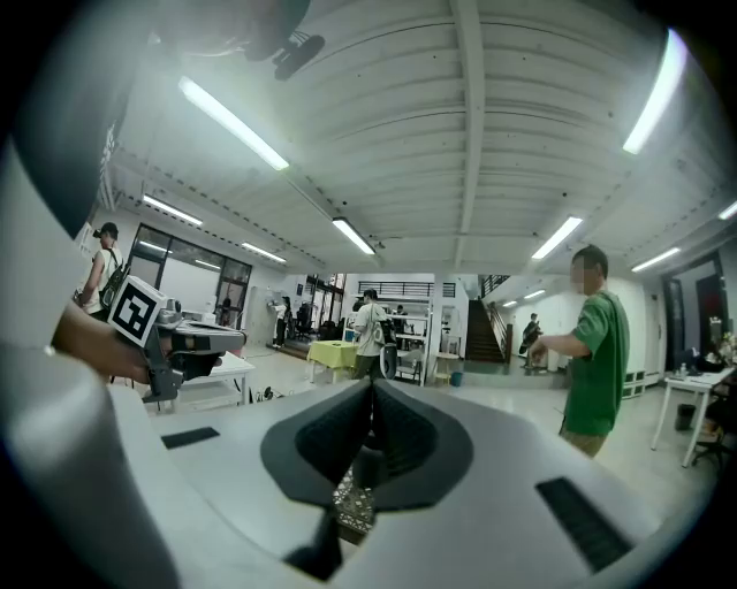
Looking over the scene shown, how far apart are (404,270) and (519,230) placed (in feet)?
8.766

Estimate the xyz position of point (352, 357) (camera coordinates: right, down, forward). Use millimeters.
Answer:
(-351, 1074, 2931)

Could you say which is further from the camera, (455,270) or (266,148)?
(455,270)

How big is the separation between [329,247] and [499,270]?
3.963 meters

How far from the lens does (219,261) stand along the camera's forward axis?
407.6 cm

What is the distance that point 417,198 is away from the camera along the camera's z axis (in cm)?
209.4

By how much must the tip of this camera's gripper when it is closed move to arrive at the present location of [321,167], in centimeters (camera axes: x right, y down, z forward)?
(-58.5, -154.1, 159.6)

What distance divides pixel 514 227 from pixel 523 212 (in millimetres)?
403

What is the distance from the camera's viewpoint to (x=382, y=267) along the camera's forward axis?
459.0 cm

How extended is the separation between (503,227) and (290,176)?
10.077 feet

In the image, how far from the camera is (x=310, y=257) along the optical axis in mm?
4678

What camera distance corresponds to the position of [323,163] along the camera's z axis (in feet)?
5.422

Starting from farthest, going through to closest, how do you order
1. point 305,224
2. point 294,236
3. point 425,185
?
1. point 294,236
2. point 305,224
3. point 425,185

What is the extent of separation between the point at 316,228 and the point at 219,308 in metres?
3.874

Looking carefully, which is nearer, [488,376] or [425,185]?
[425,185]

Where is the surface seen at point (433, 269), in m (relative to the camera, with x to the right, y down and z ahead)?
(1.459, -0.629, 4.047)

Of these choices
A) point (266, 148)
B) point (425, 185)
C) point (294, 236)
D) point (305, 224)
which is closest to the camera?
point (266, 148)

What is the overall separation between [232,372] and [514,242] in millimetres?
4121

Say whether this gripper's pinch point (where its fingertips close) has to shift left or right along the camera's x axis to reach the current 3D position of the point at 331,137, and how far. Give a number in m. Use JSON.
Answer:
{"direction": "left", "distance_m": 0.398}

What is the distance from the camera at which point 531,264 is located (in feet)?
10.152

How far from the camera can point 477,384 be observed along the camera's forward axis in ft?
10.526

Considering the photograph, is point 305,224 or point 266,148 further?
point 305,224

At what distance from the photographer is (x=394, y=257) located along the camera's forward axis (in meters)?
4.191

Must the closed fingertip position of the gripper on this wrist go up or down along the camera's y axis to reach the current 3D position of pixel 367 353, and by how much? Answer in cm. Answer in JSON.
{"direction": "down", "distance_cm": 68.5}

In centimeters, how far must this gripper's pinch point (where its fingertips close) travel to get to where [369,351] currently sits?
214.6

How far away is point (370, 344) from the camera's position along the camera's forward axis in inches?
85.36

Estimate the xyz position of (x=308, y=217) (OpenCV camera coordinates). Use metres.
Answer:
(-1.143, -1.372, 2.808)
